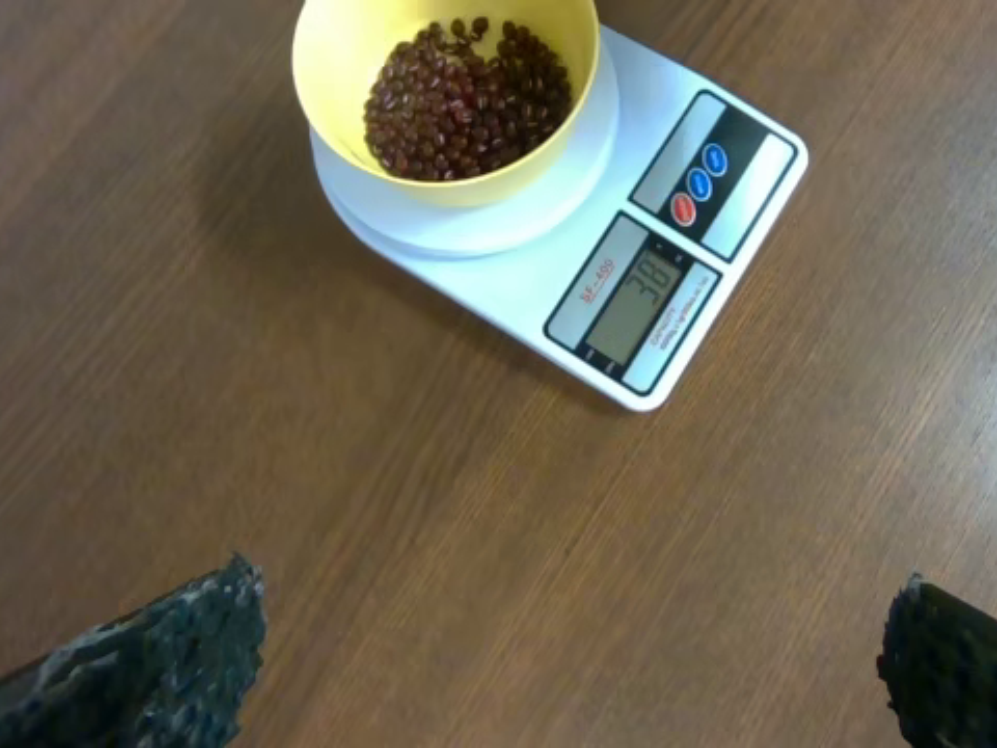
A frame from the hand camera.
In its own frame, the gripper should go toward the bowl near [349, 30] by 9.8 centimetres left and 7.9 centimetres up.
The side offset from the fingertips to the display near [651, 281] works out to 3.0 centimetres right.
The scale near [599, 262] lies roughly 22.5 centimetres from the fingertips.
Moving straight along its axis, the tool tip reaches the level of the bowl after 24.5 centimetres.
